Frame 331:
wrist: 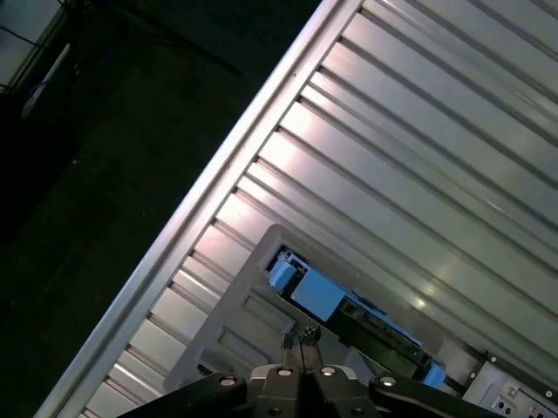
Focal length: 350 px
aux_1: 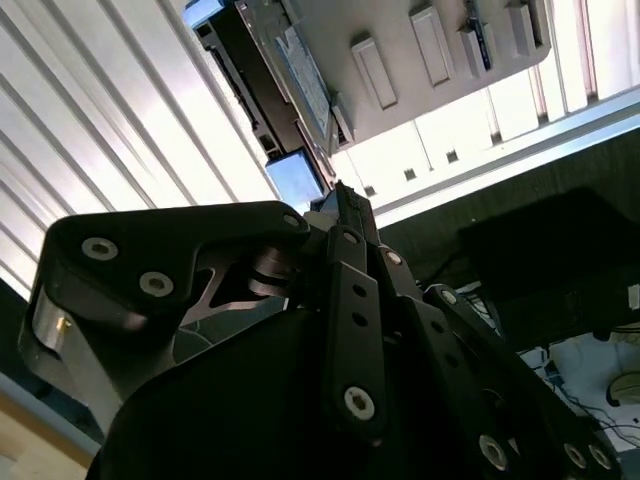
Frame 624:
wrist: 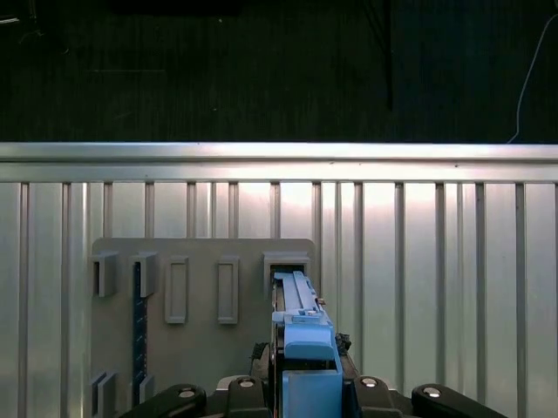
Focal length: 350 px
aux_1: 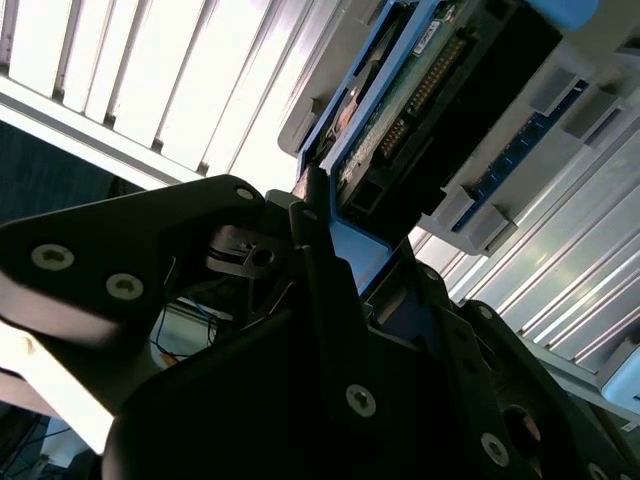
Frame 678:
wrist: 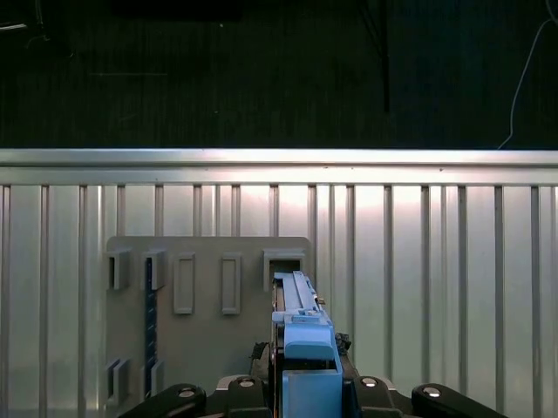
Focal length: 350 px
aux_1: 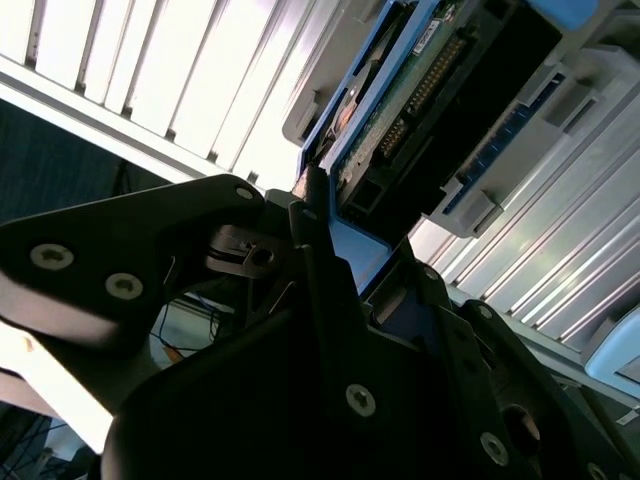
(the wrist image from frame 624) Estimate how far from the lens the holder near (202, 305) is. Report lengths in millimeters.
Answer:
315
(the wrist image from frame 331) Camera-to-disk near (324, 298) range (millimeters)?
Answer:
204
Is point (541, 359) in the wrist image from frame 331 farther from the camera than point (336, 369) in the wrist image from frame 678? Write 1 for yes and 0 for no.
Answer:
1
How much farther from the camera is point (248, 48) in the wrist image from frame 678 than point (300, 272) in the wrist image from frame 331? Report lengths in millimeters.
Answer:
972
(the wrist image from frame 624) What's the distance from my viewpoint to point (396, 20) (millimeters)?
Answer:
1153
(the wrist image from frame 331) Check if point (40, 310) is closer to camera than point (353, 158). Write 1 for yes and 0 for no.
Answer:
0
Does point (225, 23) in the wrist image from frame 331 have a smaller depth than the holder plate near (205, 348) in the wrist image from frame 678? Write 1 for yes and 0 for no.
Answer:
0
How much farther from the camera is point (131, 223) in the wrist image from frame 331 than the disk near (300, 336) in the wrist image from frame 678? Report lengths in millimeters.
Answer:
1029
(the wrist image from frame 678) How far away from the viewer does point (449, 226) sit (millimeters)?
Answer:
363
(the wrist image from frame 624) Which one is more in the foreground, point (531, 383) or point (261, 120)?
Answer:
point (531, 383)
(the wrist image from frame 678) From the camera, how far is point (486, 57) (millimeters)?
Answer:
1196
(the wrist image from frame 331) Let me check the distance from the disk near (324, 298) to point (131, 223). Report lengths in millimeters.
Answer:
1090
